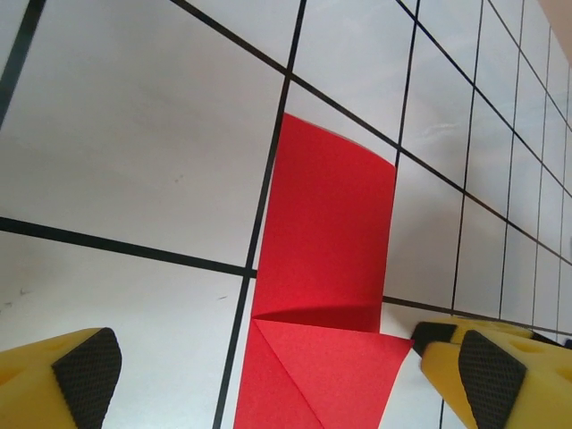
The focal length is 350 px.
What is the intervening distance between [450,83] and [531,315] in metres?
0.290

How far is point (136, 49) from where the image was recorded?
0.426ft

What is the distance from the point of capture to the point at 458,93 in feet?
0.967

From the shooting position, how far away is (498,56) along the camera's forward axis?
354mm

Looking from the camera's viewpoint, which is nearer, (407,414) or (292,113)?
(292,113)

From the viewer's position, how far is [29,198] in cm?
10.9

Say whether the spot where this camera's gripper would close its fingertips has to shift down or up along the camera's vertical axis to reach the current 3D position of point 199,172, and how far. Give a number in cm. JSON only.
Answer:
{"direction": "up", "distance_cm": 5.2}

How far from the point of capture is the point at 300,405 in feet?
0.581

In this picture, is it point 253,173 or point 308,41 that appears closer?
point 253,173

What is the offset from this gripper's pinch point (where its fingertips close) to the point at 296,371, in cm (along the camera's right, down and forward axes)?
(0.5, 4.3, 8.2)

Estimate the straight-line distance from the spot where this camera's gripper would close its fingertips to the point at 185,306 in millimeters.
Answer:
62

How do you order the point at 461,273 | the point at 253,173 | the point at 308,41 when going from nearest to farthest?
the point at 253,173, the point at 308,41, the point at 461,273

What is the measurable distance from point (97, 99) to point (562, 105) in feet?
2.028

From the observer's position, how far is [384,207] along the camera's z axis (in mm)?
225

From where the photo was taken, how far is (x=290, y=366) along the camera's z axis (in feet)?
0.569

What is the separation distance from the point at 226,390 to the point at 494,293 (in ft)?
0.956

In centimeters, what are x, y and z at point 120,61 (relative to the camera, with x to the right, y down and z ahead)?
(-5.9, -5.6, 12.6)

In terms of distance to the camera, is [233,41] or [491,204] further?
[491,204]

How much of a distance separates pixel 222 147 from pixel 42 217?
71 mm

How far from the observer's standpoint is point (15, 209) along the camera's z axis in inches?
4.19

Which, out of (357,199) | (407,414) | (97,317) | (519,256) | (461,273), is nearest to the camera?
(97,317)

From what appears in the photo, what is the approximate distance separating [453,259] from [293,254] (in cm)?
17.1

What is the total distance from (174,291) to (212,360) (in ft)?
0.114

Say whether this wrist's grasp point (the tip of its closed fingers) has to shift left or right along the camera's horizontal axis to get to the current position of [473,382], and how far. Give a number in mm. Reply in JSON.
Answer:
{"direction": "right", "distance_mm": 46}

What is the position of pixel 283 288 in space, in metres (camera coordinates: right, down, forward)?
(0.000, 0.035, 0.172)

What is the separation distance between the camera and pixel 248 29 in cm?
16.2

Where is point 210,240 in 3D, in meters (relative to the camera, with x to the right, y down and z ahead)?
(-0.031, 0.010, 0.148)
